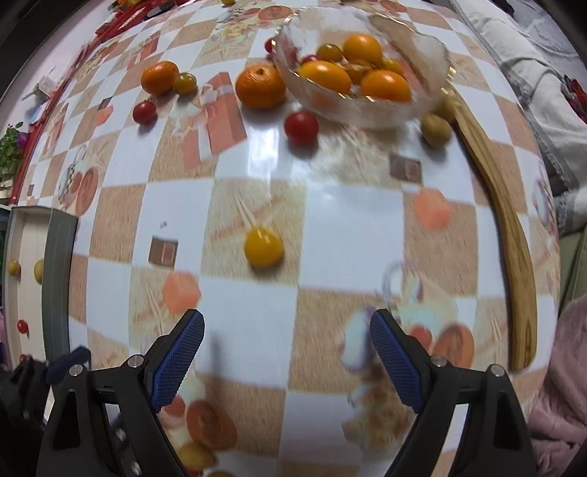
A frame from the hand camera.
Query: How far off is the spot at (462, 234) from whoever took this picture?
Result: Its depth is about 13.1 centimeters.
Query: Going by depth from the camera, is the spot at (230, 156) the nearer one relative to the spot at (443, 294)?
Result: Nope
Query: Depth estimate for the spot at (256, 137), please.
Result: 15.4 centimeters.
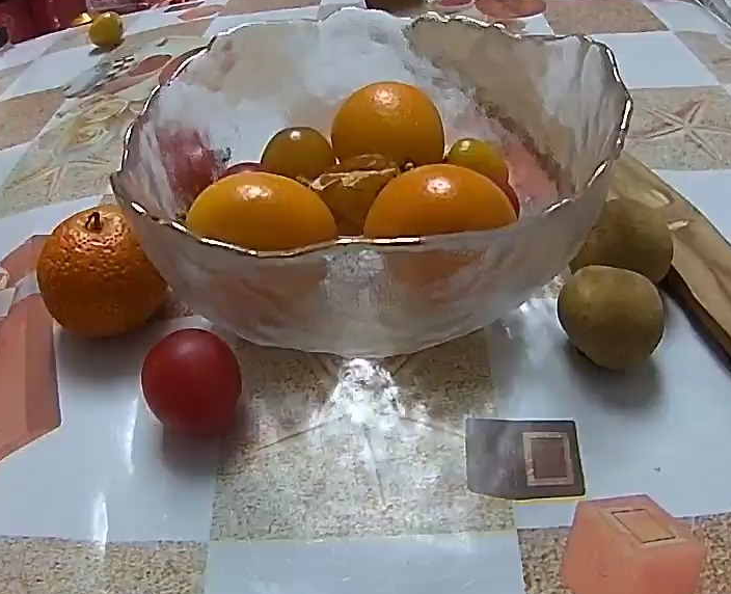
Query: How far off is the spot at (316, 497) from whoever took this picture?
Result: Its depth is about 12.7 centimeters.
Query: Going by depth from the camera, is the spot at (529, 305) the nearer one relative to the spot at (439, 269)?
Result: Nope
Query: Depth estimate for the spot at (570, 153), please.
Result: 17.7 centimeters.
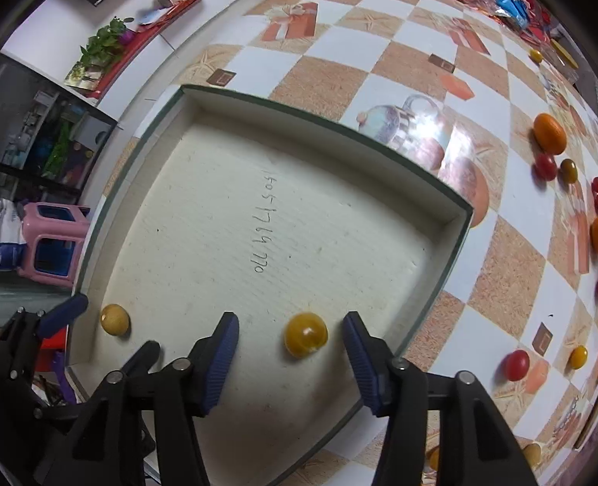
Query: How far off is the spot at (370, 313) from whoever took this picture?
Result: Its depth is about 12.5 centimeters.
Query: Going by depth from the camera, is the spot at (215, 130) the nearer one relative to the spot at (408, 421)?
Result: Nope
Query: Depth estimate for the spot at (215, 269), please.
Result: 14.3 centimeters.
